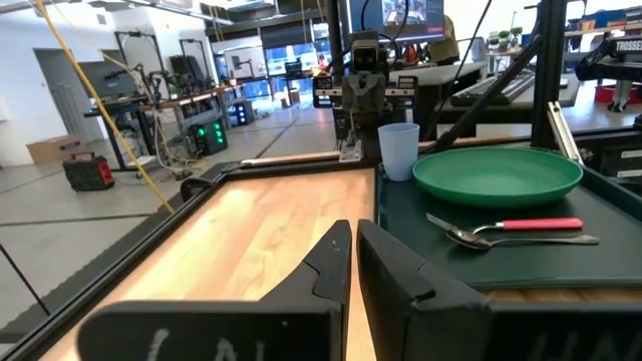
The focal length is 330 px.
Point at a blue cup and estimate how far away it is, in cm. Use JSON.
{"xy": [399, 133], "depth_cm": 62.0}
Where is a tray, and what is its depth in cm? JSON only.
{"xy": [538, 266], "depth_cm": 36.3}
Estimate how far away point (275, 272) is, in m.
0.424
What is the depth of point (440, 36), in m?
1.479
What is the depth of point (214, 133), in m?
4.991
